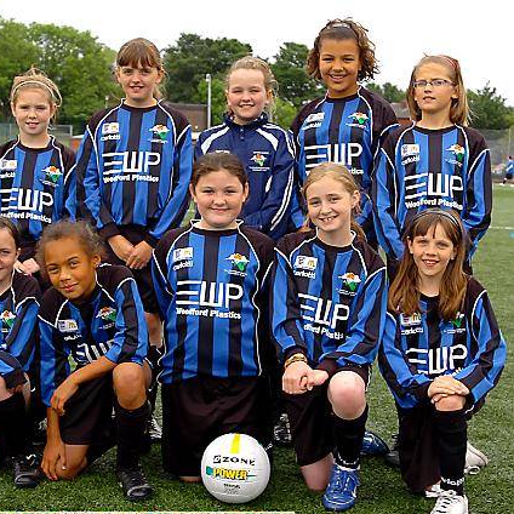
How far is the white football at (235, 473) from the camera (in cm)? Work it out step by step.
Edges: (235, 433), (235, 504)
Actual span ~ 28.6 cm
Span in pixels = 504 - 433 = 71 px
Focal length ~ 850 px
Depth = focal length * actual span / span in pixels = 850 * 28.6 / 71 = 342.4 cm
